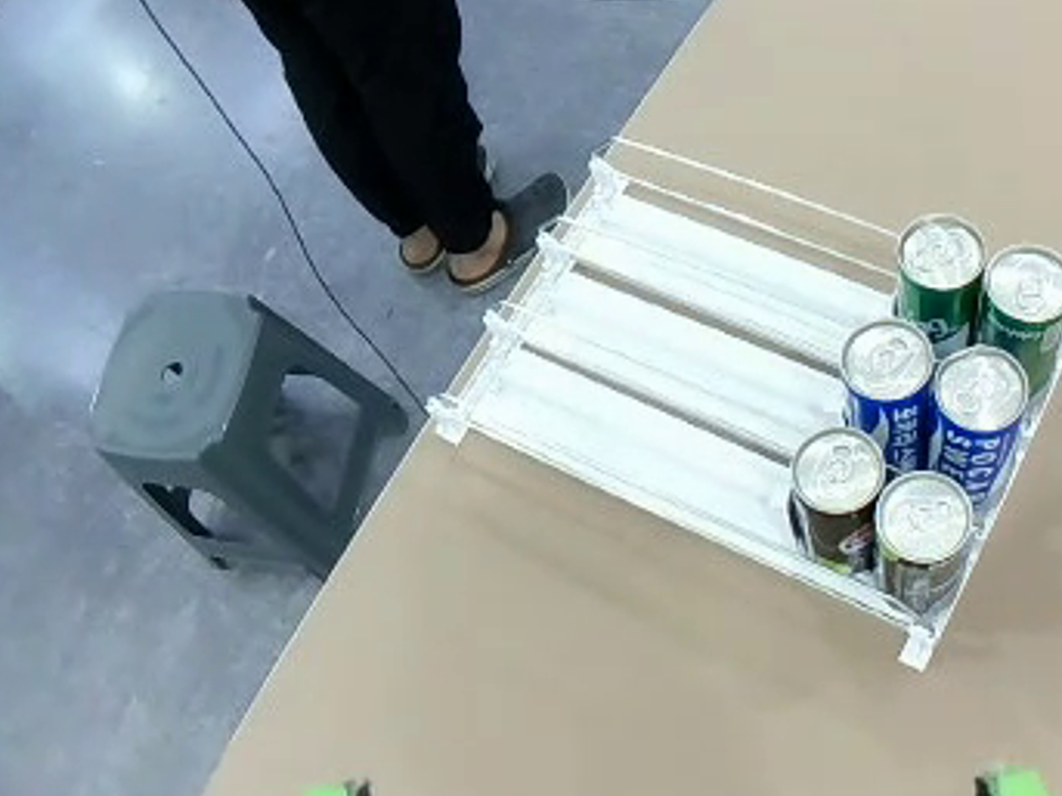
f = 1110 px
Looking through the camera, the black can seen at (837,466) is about 0.602m away.
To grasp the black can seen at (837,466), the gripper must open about 0.045m.
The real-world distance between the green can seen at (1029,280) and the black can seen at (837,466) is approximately 0.154m.
